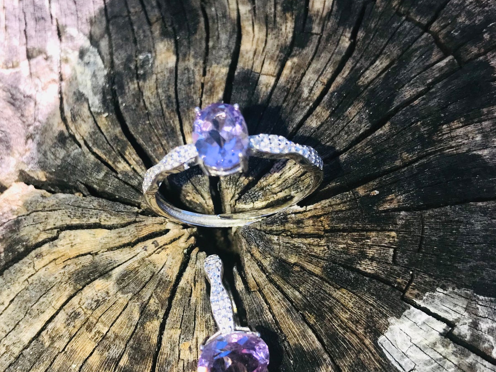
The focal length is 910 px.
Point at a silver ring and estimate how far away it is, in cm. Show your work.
Position in the image: (225, 160)
Edges: (144, 177), (315, 152)
Size in the image = √((315 - 144)² + (177 - 152)²) = 173 px
True size ≈ 2.0 cm
Distance from the camera = focal length · true size / size in the image = 910 · 2.0 / 173 = 10.5 cm
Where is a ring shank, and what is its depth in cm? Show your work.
Position in the image: (246, 217)
Edges: (149, 204), (323, 164)
Size in the image = √((323 - 149)² + (204 - 164)²) = 179 px
True size ≈ 2.1 cm
Distance from the camera = focal length · true size / size in the image = 910 · 2.1 / 179 = 10.7 cm
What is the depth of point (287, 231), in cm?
10.7
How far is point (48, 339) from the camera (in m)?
0.102
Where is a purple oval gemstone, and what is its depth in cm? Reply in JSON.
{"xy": [234, 359], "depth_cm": 9.5}
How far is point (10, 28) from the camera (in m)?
0.120
